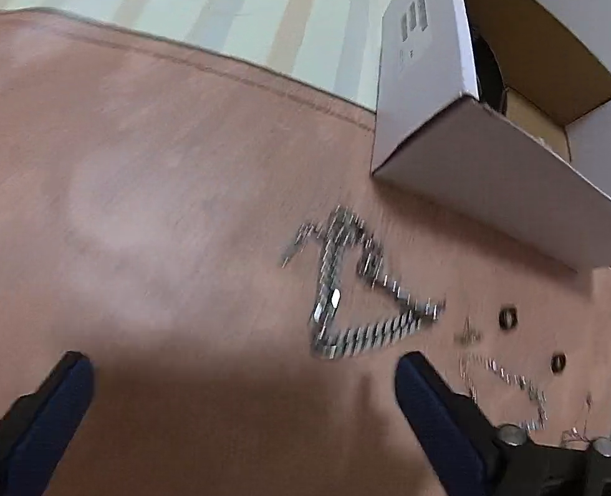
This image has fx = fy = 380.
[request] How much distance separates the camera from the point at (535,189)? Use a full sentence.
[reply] From the viewpoint of this photo, the point at (535,189) is 13.7cm away.
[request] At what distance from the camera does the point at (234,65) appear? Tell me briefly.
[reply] The point at (234,65) appears at a camera distance of 15.5cm.
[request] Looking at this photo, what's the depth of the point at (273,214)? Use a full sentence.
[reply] The distance from the camera to the point at (273,214) comes out to 14.7cm.
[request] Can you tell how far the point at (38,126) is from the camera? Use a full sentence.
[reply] From the viewpoint of this photo, the point at (38,126) is 12.1cm away.
